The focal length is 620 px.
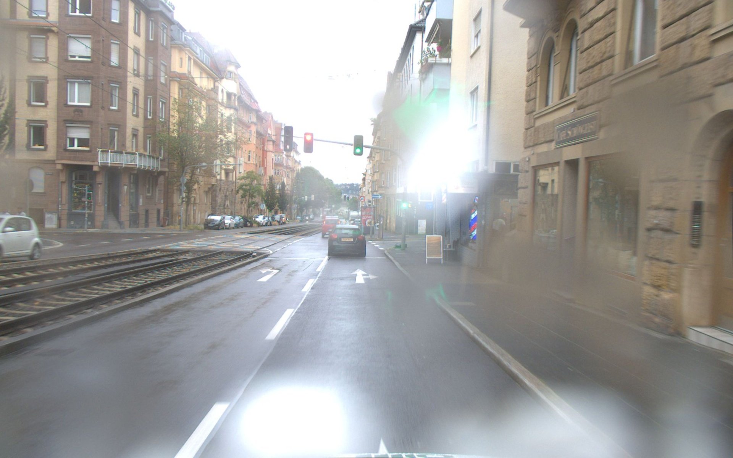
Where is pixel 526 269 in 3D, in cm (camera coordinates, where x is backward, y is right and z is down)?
(-1568, 391, 108)

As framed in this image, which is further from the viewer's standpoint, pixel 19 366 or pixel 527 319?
pixel 527 319

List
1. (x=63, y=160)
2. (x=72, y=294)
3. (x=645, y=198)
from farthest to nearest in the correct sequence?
(x=63, y=160), (x=72, y=294), (x=645, y=198)

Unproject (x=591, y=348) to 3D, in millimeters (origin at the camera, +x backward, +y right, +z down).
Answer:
(-7449, 2651, 1415)

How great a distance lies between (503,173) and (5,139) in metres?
19.7

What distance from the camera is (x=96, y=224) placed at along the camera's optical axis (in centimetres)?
4842

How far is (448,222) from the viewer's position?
29216mm

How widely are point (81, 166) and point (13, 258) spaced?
30.1 meters

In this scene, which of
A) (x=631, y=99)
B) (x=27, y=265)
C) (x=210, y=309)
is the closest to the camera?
(x=631, y=99)

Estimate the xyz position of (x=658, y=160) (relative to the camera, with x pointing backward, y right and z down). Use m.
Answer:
(-9.00, 4.18, -0.90)

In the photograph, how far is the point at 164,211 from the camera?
2492 inches

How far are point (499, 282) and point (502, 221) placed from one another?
6.85 meters

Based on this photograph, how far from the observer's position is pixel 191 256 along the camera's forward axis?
28165 mm

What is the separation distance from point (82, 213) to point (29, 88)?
33.0ft

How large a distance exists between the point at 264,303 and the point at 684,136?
780 cm

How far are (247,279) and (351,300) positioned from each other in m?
4.76

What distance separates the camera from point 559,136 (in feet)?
44.6

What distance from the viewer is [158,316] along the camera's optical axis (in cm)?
1034

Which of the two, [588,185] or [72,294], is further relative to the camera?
[72,294]

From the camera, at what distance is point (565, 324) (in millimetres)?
9246

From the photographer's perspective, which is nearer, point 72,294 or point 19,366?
point 19,366

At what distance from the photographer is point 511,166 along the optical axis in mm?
25712

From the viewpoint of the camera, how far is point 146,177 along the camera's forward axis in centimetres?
5433
